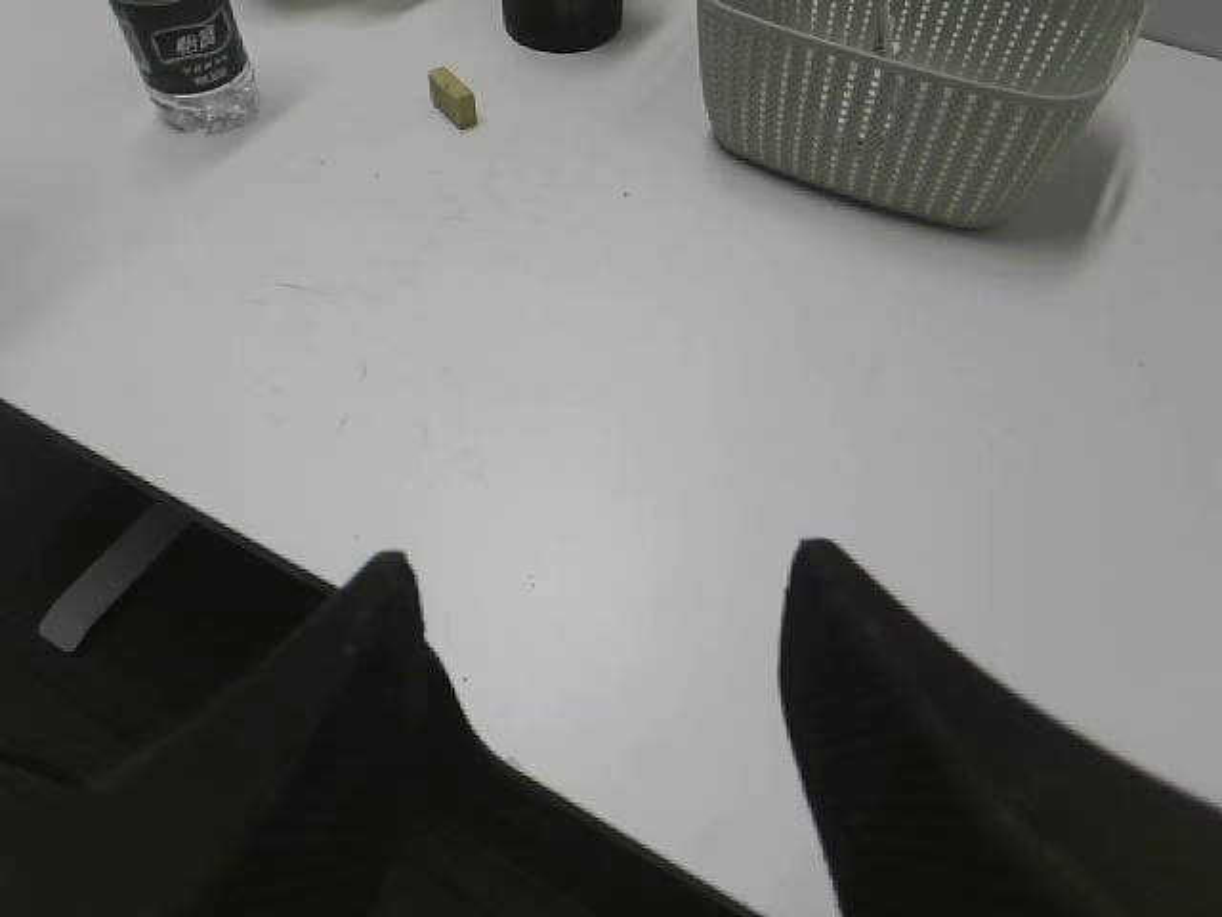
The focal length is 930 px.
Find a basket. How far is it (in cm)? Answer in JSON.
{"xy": [927, 109], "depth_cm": 43.7}
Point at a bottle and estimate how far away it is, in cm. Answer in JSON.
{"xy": [184, 42], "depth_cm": 49.6}
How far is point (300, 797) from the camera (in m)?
0.076
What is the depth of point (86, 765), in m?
1.009
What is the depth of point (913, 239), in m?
0.487
